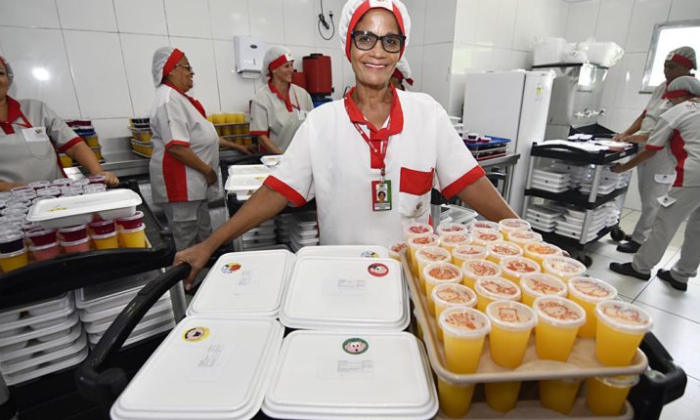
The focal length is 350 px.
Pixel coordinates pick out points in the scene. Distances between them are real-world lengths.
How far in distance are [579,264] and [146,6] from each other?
4097 millimetres

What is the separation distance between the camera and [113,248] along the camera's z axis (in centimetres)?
122

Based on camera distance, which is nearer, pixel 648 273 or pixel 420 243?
pixel 420 243

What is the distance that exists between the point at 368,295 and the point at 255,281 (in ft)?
1.19

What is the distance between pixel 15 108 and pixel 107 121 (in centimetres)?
126

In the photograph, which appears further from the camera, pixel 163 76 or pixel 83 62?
pixel 83 62

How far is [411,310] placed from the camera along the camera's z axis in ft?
3.30

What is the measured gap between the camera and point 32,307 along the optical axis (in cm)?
116

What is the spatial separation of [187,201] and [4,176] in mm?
1100

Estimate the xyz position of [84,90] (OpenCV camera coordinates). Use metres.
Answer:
(-2.44, -1.10, 3.25)

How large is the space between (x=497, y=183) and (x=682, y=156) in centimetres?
147

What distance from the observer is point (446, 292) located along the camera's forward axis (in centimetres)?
85

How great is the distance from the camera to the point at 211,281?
3.63 feet

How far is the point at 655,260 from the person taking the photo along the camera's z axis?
3.13m

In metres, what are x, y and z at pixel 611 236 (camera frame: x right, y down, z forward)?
(3.11, 0.32, 4.15)

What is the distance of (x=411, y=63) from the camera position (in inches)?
187

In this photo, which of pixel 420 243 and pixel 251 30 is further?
pixel 251 30

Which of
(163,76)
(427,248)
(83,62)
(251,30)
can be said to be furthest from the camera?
(251,30)

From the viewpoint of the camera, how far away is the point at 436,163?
5.11 ft

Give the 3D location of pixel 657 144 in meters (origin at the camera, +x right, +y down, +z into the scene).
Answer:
(2.67, -0.57, 3.02)

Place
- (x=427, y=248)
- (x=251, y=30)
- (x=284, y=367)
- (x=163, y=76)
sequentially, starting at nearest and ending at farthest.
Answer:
(x=284, y=367) → (x=427, y=248) → (x=163, y=76) → (x=251, y=30)

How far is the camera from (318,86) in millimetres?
4202

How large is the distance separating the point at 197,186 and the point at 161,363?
236cm
